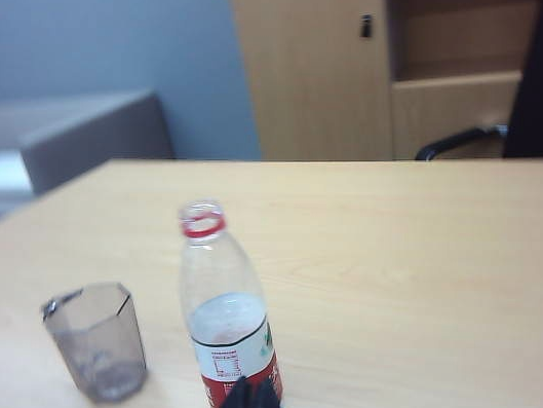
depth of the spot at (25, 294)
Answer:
It's roughly 71.9 cm from the lens.
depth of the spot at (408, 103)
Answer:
It's roughly 146.8 cm from the lens.
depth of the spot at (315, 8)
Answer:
It's roughly 145.4 cm from the lens.
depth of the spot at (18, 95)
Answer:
It's roughly 268.2 cm from the lens.
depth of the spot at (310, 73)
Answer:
It's roughly 155.2 cm from the lens.
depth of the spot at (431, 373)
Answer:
It's roughly 44.5 cm from the lens.
